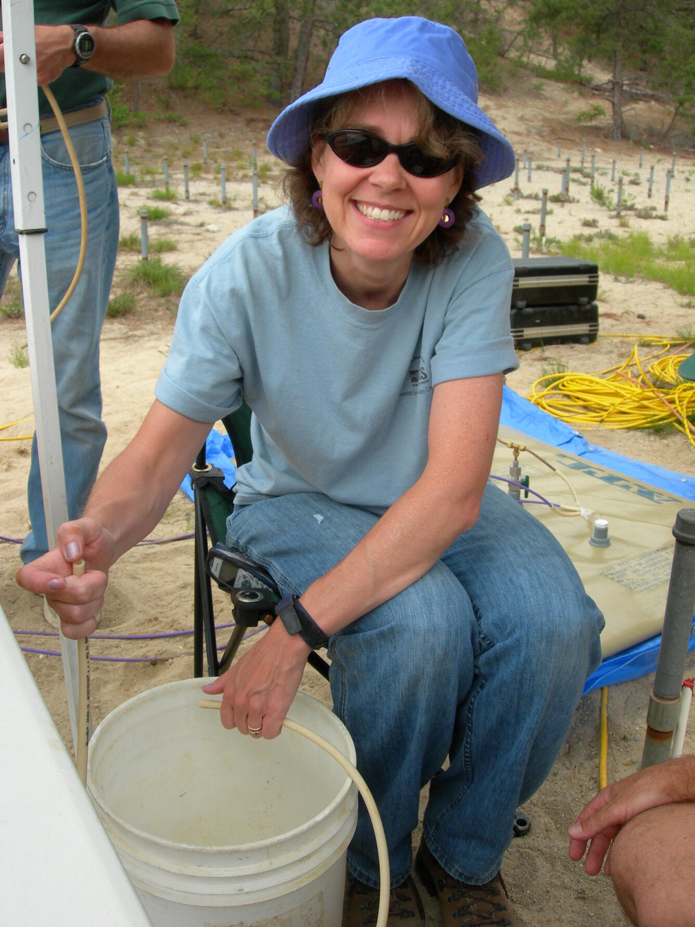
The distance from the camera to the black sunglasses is 1.53 meters.
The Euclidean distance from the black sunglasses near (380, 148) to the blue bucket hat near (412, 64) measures 0.10 meters.
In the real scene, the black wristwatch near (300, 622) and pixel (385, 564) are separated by 0.12 meters, point to point.
